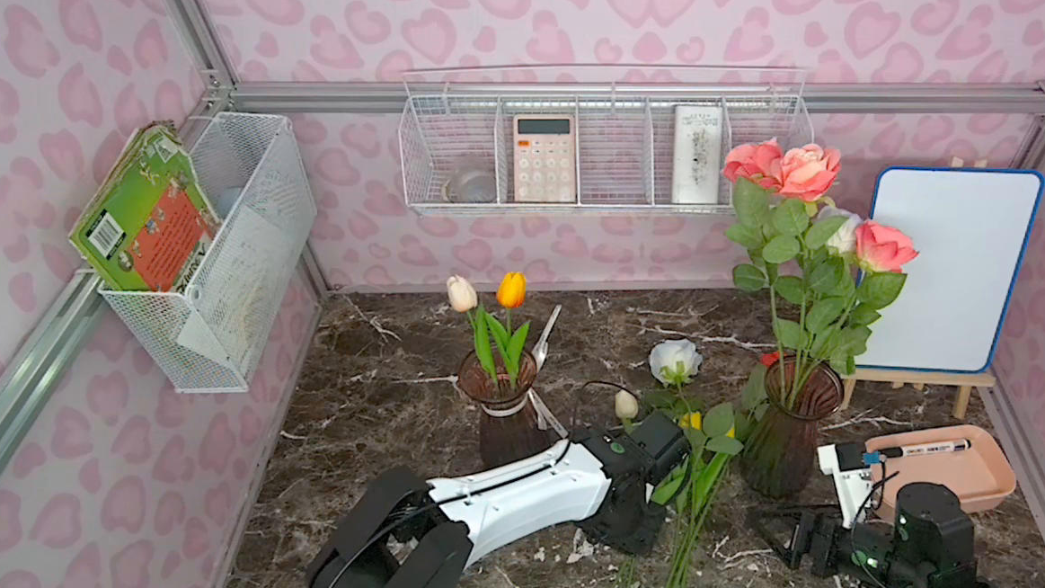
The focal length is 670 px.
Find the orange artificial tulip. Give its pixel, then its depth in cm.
(499, 349), 86.3 cm
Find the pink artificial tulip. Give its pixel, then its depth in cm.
(461, 292), 81.9 cm
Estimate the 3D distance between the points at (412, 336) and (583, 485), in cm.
66.8
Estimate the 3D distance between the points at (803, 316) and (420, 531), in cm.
51.0
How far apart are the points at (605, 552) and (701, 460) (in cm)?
19.5
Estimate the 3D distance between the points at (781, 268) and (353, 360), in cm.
73.5
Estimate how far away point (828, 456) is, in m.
0.753
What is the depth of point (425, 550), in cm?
47.2
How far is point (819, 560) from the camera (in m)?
0.711
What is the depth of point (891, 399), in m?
1.072
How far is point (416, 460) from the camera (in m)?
1.014
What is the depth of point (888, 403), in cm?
106.9
